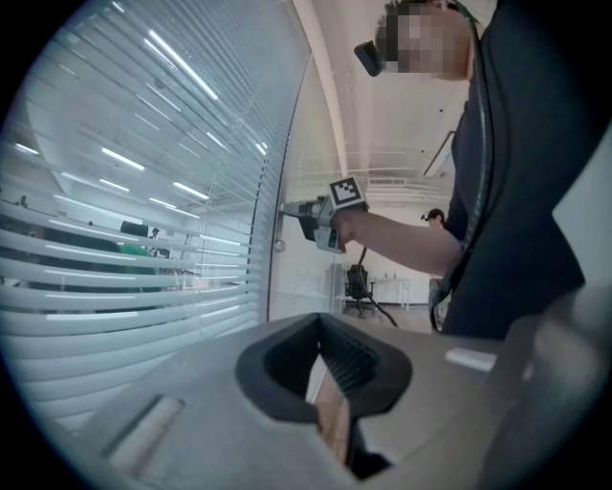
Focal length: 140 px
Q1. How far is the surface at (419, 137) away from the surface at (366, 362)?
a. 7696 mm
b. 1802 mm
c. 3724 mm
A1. c. 3724 mm

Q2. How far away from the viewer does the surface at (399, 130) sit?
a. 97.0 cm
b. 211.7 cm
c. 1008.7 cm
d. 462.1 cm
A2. b. 211.7 cm

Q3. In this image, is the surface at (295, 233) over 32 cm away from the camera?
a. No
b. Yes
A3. b. Yes

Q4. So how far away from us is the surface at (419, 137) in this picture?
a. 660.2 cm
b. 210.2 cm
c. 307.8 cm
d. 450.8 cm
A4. b. 210.2 cm

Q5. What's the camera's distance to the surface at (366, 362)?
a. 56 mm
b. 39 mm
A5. a. 56 mm

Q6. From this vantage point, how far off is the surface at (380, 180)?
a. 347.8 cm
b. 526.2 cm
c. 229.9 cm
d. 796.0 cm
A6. a. 347.8 cm

